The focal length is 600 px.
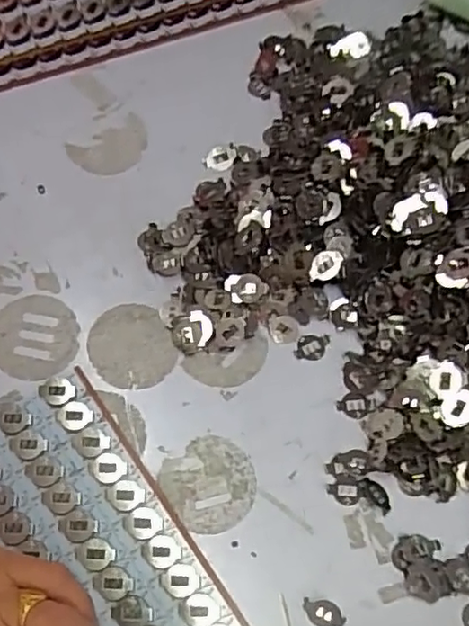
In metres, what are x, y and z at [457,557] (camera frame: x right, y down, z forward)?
(0.120, 0.134, 0.319)

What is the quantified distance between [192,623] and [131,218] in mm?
246

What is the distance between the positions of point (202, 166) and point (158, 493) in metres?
0.214

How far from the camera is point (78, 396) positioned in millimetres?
335

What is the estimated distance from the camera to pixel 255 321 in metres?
0.365

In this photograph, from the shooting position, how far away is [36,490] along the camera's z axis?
12.15 inches

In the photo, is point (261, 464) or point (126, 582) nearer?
point (126, 582)

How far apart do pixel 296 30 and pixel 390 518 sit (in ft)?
1.106

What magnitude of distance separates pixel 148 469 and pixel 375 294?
0.168 metres

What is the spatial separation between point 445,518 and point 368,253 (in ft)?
0.516

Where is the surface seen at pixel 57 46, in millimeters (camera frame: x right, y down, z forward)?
(-124, -175, 439)

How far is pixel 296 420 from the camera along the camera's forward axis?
34.5cm

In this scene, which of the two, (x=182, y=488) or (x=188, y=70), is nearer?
(x=182, y=488)

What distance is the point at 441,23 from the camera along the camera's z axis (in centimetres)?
48.0

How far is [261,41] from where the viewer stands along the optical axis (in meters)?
0.459

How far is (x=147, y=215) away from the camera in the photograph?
0.392 m

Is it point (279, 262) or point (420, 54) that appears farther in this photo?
point (420, 54)

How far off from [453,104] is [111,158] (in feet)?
0.719

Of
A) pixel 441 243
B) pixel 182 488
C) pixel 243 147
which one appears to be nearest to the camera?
pixel 182 488

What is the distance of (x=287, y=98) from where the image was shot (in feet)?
1.440

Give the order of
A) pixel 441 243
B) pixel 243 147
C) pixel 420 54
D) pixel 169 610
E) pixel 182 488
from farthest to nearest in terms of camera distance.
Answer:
pixel 420 54, pixel 243 147, pixel 441 243, pixel 182 488, pixel 169 610

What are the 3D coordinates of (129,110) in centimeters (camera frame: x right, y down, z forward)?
(-7.3, -13.0, 42.9)

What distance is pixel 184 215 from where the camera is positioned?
1.295 ft
